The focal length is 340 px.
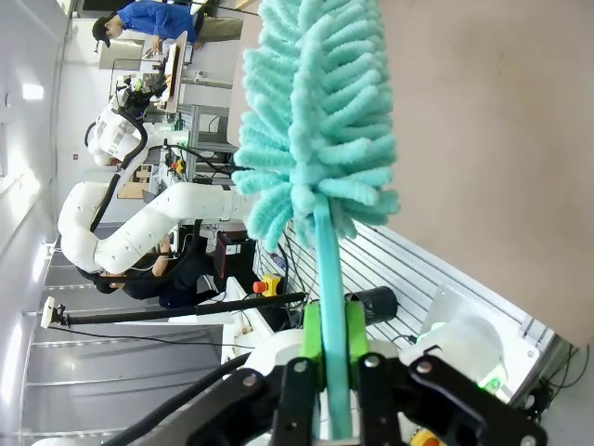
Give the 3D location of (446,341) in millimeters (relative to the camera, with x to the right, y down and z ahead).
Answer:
(236, 164, 454)

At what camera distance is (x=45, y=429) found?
2005 millimetres

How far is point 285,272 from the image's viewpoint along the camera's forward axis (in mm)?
1072

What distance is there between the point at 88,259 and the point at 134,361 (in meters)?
2.71

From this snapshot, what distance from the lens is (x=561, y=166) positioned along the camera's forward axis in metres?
0.28

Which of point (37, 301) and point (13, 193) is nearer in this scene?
point (13, 193)

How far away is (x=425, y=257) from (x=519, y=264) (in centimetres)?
27.0

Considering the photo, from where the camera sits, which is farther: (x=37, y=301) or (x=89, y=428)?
(x=37, y=301)

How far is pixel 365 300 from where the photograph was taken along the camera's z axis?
67.0cm

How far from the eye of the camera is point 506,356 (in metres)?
0.43

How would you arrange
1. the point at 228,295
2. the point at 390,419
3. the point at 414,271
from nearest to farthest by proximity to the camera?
the point at 390,419, the point at 414,271, the point at 228,295

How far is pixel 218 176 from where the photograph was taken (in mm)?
2499

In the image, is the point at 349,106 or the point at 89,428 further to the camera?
the point at 89,428

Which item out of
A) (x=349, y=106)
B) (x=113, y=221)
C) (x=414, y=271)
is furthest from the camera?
(x=113, y=221)

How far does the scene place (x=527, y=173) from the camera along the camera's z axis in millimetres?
318

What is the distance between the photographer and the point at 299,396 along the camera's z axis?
0.09 metres

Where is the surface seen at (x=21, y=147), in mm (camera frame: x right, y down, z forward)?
(-3495, -1110, 3310)

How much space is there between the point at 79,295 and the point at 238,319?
408.4 centimetres

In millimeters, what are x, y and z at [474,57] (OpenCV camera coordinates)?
(242, -230, 356)

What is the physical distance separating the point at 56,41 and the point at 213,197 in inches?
222.27

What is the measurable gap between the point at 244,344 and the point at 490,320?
820 millimetres

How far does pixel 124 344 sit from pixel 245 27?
3.31 meters

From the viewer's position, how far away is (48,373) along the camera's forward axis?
2530 mm
